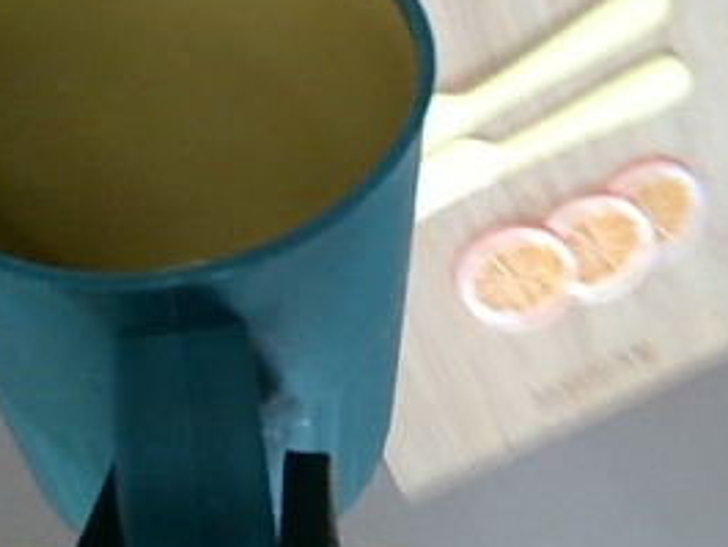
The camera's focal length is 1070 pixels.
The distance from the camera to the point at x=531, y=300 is 0.559 meters.
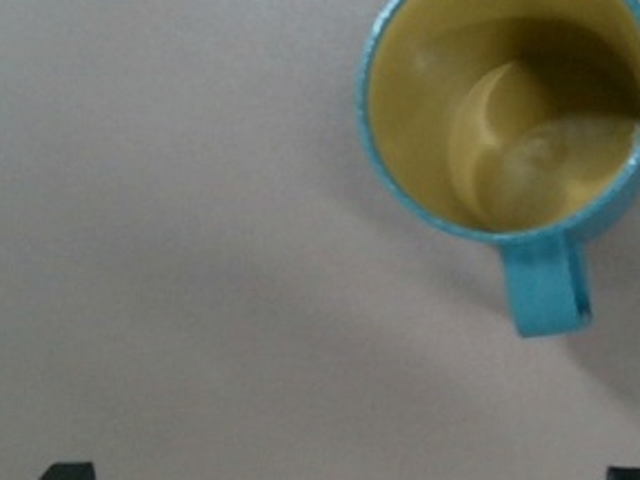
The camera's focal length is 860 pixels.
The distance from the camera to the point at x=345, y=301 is 0.335 meters.
